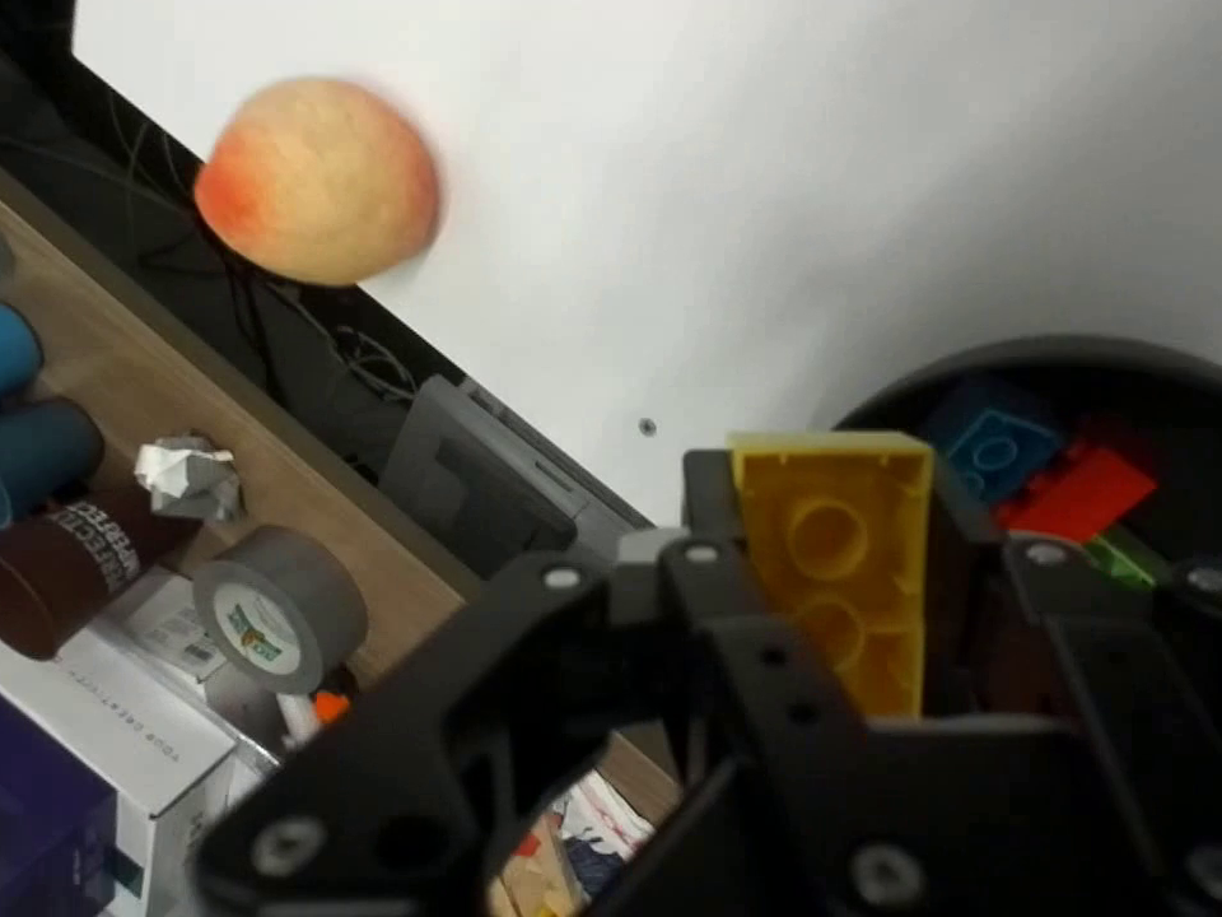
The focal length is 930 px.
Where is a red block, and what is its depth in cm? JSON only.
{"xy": [1081, 494], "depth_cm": 28.5}
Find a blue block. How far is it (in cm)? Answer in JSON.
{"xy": [990, 431], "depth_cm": 28.1}
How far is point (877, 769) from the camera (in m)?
0.077
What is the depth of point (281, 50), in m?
0.385
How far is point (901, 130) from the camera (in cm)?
29.0
